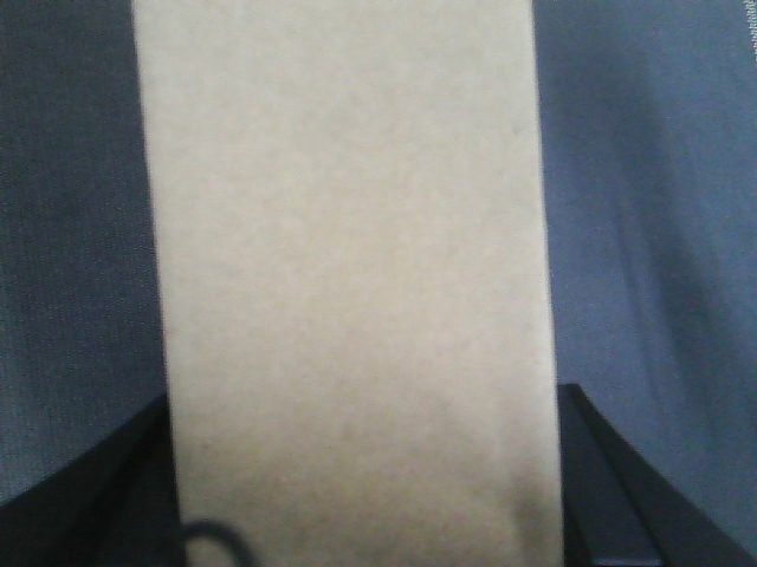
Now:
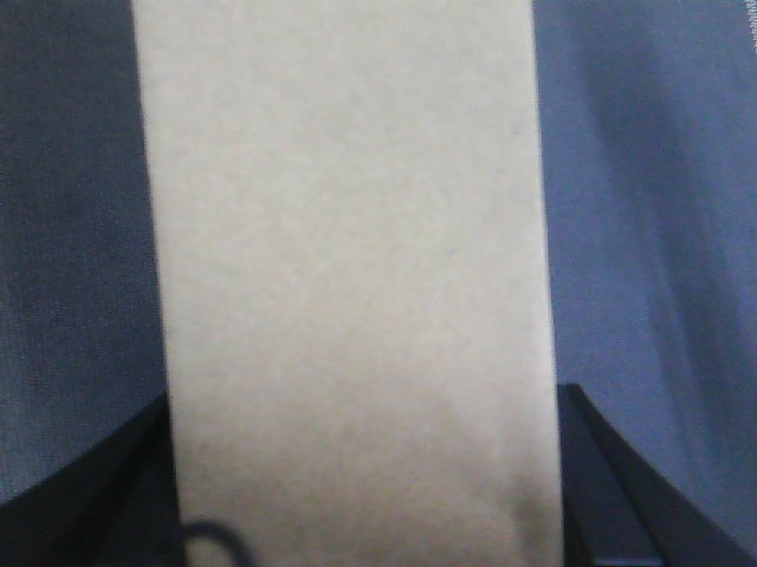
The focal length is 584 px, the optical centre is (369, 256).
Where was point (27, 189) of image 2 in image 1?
[26, 191]
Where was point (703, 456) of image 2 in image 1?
[700, 457]
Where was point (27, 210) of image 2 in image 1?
[26, 212]
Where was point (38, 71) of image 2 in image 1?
[36, 72]
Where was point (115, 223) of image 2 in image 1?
[114, 225]
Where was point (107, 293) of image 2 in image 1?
[105, 295]
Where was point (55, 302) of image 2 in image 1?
[53, 304]
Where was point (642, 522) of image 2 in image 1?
on the gripper
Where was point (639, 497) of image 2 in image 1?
on the gripper
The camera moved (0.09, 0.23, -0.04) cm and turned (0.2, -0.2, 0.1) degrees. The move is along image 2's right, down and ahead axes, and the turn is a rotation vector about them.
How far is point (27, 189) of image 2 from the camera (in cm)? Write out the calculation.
In image 1: (26, 191)
Lens distortion: small
Without the rotation = (26, 191) rotated by (-0.2, 0.2, -0.1) degrees = (29, 194)
Parallax in y = 194 − 189 = 5 px, too small to triangulate
Depth by eye ≈ 26.8 cm
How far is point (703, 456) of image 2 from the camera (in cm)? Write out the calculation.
In image 1: (700, 457)
Lens distortion: small
Without the rotation = (700, 457) rotated by (-0.2, 0.2, -0.1) degrees = (703, 459)
Parallax in y = 459 − 456 = 3 px, too small to triangulate
Depth by eye ≈ 46.1 cm
